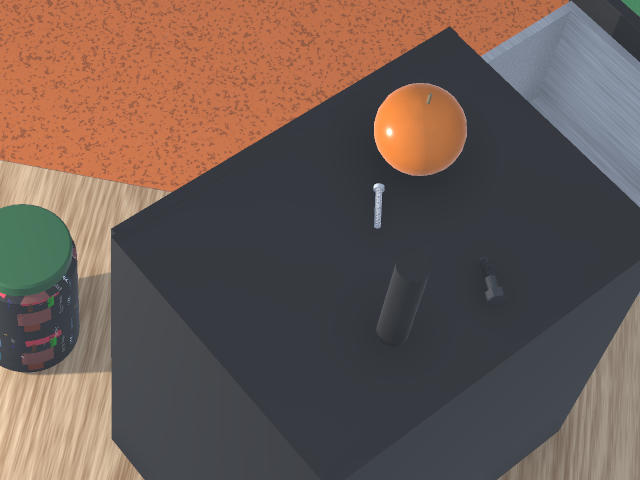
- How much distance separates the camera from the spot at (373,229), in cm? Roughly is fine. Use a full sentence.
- From where the picture was taken, the spot at (373,229) is about 105 centimetres away.
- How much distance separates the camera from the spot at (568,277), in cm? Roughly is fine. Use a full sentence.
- From where the picture was taken, the spot at (568,277) is about 104 centimetres away.
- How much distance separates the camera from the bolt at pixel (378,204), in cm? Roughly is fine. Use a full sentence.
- From where the picture was taken, the bolt at pixel (378,204) is about 105 centimetres away.
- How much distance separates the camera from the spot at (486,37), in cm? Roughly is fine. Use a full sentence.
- From where the picture was taken, the spot at (486,37) is about 259 centimetres away.
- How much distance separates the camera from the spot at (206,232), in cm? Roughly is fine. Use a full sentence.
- From where the picture was taken, the spot at (206,232) is about 103 centimetres away.
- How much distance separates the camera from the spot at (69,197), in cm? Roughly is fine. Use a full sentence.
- From where the picture was taken, the spot at (69,197) is about 142 centimetres away.
